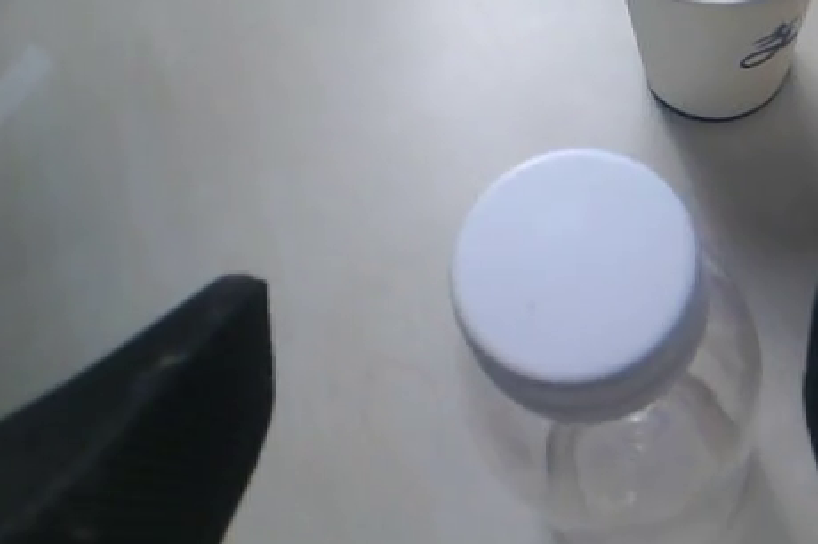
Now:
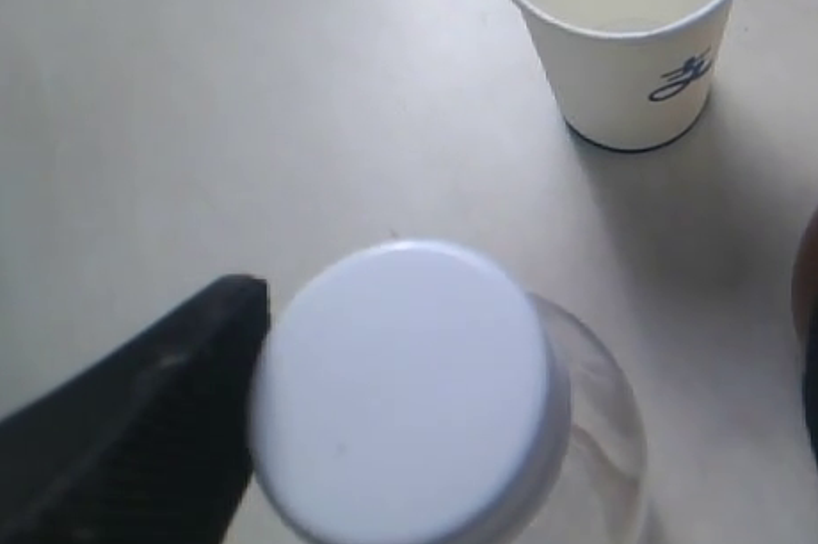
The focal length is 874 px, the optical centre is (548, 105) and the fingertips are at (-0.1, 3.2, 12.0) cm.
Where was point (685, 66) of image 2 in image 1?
[776, 32]
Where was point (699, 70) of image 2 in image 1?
[787, 37]
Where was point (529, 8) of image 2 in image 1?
out of view
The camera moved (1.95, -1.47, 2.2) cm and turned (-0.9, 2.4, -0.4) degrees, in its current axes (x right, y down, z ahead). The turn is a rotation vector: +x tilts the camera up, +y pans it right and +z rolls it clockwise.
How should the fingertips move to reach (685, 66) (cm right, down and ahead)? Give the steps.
Same point in image 1: (776, 32)
Lens distortion: small
With the camera's turn undone = (776, 32) rotated by (0.9, -2.4, 0.4) degrees = (738, 20)
Disparity in x = 738 - 685 = 53 px
Pixels from centre = 738 - 548 = 190 px
Depth = (focal length * move right - pixels from centre * move ahead) / disparity = (874 * 1.95 - 190 * 2.2) / 53 = (1704.3 - 418) / 53 = 1286.3 / 53 = 24.3 cm
Right of the camera = (x - centre x) * depth / focal length = (685 - 548) * 24.3 / 874 = 3.8 cm
Down from the camera = (y - centre y) * depth / focal length = (66 - 105) * 24.3 / 874 = -1.1 cm
From the fingertips = (right, down, depth) - fingertips = (3.8, -1.1, 24.3) - (-0.1, 3.2, 12.0) = (3.9, -4.3, 12.3) cm
Would the fingertips close on that exact spot? no
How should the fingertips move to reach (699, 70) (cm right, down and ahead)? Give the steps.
Same point in image 1: (787, 37)
Lens distortion: small
With the camera's turn undone = (787, 37) rotated by (0.9, -2.4, 0.4) degrees = (749, 25)
Disparity in x = 749 - 699 = 50 px
Pixels from centre = 749 - 548 = 201 px
Depth = (focal length * move right - pixels from centre * move ahead) / disparity = (874 * 1.95 - 201 * 2.2) / 50 = (1704.3 - 442.2) / 50 = 1262.1 / 50 = 25.2 cm
Right of the camera = (x - centre x) * depth / focal length = (699 - 548) * 25.2 / 874 = 4.4 cm
Down from the camera = (y - centre y) * depth / focal length = (70 - 105) * 25.2 / 874 = -1.0 cm
From the fingertips = (right, down, depth) - fingertips = (4.4, -1.0, 25.2) - (-0.1, 3.2, 12.0) = (4.5, -4.2, 13.2) cm
Would the fingertips close on that exact spot? no
